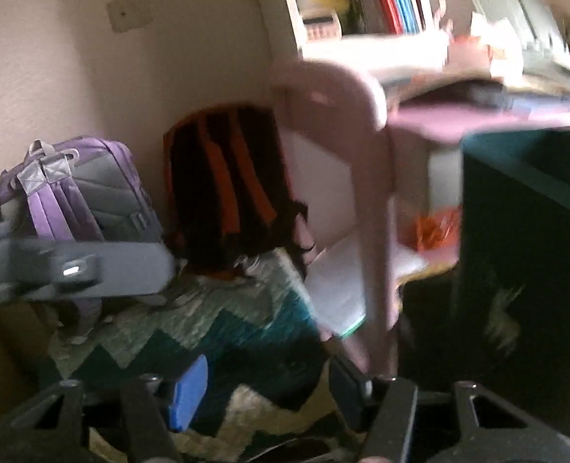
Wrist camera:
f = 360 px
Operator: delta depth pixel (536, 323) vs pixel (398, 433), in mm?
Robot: 152 mm
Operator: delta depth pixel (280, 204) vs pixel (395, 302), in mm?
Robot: 307 mm
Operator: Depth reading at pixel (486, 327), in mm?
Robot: 280 mm
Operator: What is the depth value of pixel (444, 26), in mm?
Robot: 745 mm
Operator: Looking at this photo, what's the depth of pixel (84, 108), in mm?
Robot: 717 mm
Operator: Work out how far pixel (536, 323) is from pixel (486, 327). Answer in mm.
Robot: 69 mm
